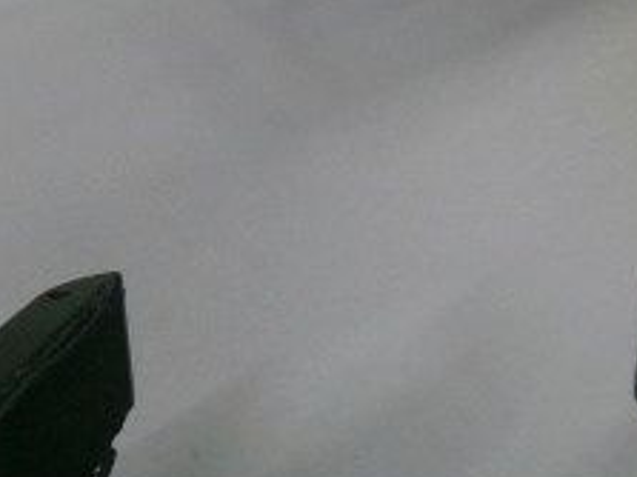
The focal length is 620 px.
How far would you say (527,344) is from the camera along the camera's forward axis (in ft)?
0.456

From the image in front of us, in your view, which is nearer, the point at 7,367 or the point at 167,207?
the point at 7,367

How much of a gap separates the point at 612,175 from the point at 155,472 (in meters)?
0.143

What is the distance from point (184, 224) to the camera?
0.155m

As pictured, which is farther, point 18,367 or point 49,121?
point 49,121

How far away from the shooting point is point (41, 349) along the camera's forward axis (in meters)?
0.070

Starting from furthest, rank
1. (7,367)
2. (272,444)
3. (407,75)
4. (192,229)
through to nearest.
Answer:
1. (407,75)
2. (192,229)
3. (272,444)
4. (7,367)

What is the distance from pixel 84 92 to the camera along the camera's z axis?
184mm

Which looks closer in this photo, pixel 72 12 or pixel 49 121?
pixel 49 121

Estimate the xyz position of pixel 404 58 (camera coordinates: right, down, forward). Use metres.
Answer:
(0.028, -0.058, 0.204)

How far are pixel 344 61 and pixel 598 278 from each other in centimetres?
10.3

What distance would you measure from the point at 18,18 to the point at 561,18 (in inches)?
7.33

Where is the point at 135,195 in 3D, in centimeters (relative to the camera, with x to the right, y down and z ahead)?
(-4.7, -1.1, 16.0)

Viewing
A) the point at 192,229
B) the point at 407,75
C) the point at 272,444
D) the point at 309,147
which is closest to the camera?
the point at 272,444

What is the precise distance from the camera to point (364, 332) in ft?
0.453

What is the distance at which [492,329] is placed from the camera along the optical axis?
0.141 metres

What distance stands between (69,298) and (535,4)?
0.208 m

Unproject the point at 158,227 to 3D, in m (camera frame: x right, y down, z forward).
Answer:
(-0.039, -0.003, 0.154)

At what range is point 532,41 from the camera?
21.4 cm

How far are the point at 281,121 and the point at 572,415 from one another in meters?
0.109

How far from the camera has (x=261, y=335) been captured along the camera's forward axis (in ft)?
0.447

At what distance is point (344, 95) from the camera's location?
0.190 meters

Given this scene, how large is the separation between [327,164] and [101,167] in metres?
0.060
